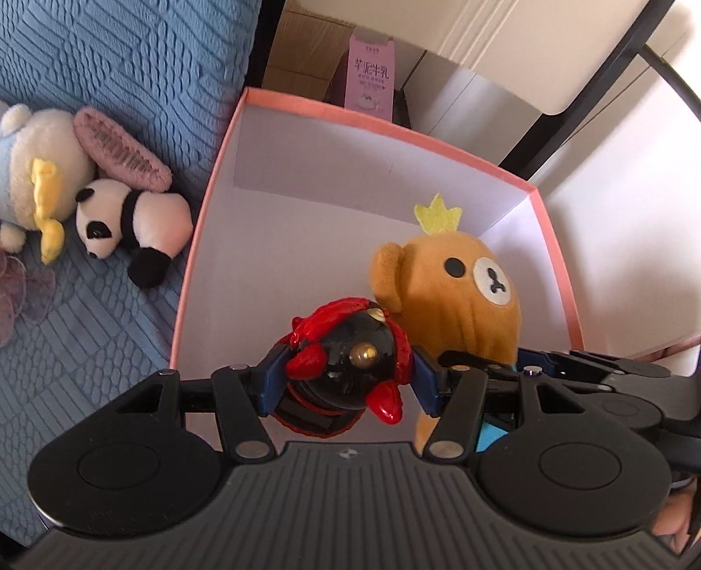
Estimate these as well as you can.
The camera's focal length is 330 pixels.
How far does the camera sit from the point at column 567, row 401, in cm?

7.4 centimeters.

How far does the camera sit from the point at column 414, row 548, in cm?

3.5 centimeters.

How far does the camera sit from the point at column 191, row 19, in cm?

14.8 centimeters.

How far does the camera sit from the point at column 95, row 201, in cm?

19.9 centimeters.

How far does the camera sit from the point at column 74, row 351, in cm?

19.7 centimeters.

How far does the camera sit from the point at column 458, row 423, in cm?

6.9 centimeters.

